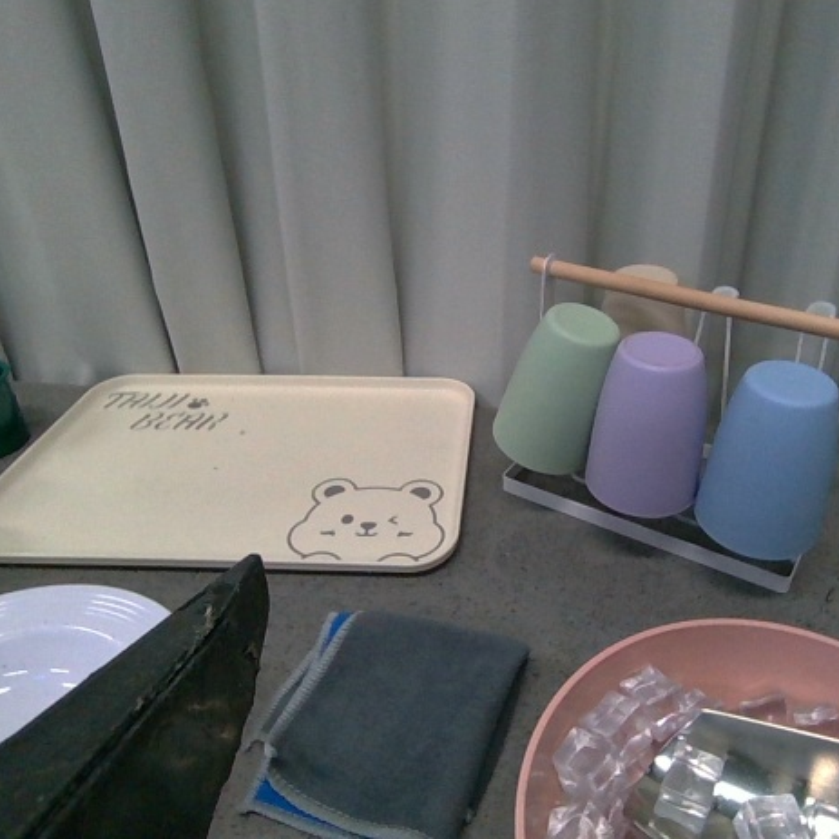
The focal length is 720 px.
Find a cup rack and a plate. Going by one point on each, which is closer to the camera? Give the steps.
Cup rack: at (676, 535), depth ≈ 51.4 cm
Plate: at (176, 468), depth ≈ 61.0 cm
Comparison: 51.4 < 61.0
Answer: cup rack
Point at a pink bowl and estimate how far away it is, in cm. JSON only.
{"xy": [740, 658], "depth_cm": 33.7}
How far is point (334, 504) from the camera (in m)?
0.566
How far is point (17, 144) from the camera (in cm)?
59.8
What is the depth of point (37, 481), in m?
0.597
